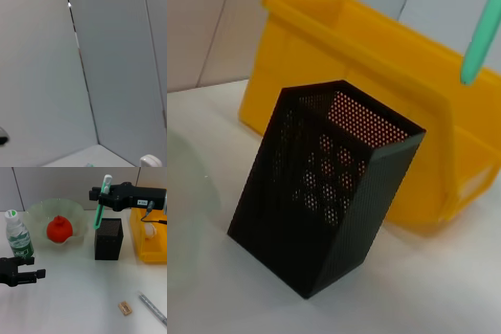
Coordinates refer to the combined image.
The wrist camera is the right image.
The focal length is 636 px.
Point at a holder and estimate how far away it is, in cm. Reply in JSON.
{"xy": [322, 180], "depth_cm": 37.3}
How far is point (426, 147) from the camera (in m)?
0.474
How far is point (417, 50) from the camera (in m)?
0.599
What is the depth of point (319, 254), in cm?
38.0
